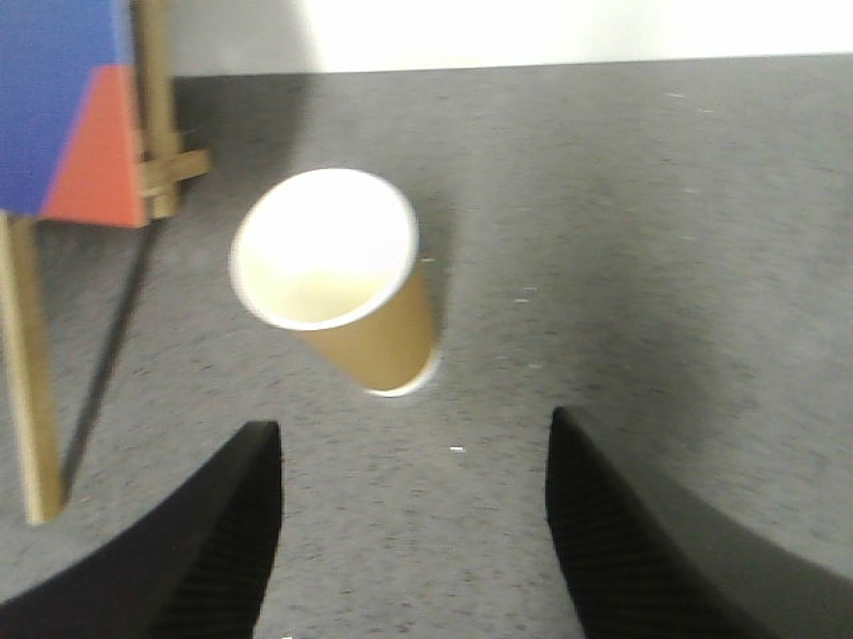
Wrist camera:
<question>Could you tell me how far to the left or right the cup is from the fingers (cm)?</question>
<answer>4.4 cm to the left</answer>
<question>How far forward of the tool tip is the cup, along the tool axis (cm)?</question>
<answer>~23.2 cm</answer>
